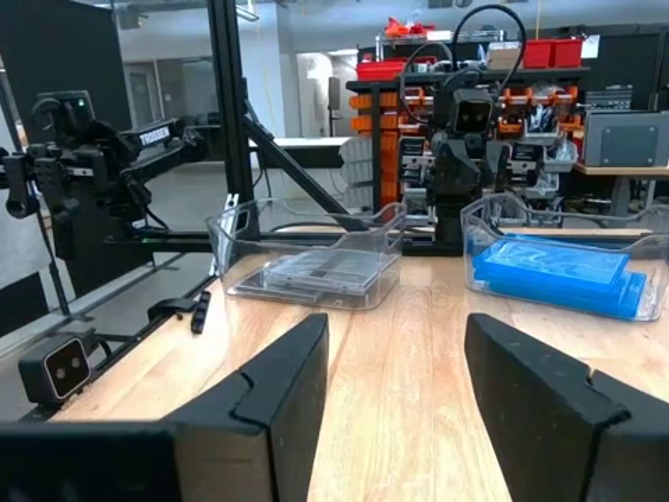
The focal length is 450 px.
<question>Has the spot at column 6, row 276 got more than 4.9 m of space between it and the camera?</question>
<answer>No.</answer>
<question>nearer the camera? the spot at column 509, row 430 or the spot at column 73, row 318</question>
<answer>The spot at column 509, row 430.</answer>
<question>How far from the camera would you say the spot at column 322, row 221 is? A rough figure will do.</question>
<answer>0.77 m.</answer>
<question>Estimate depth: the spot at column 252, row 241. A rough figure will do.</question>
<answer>0.72 m.</answer>
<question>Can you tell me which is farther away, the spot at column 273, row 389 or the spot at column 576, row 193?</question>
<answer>The spot at column 576, row 193.</answer>
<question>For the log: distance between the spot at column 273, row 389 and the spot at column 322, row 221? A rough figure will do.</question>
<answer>0.71 m.</answer>
